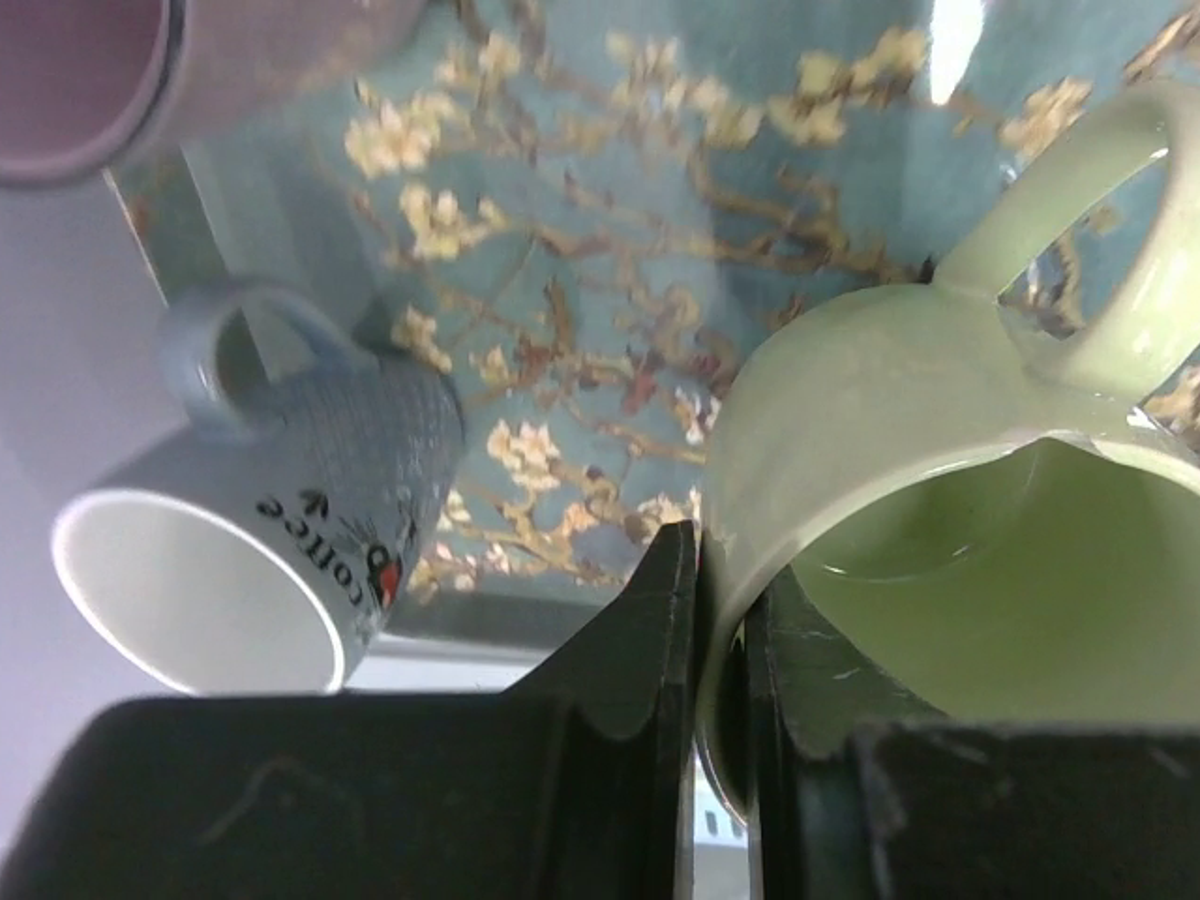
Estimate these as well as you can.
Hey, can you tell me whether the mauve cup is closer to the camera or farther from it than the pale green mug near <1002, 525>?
Closer
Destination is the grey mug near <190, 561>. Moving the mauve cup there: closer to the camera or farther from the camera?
Farther
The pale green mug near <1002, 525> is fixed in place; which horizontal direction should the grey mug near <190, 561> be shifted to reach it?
Right
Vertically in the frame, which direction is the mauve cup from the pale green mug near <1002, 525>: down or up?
Up
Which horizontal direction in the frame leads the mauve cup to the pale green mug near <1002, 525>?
Right
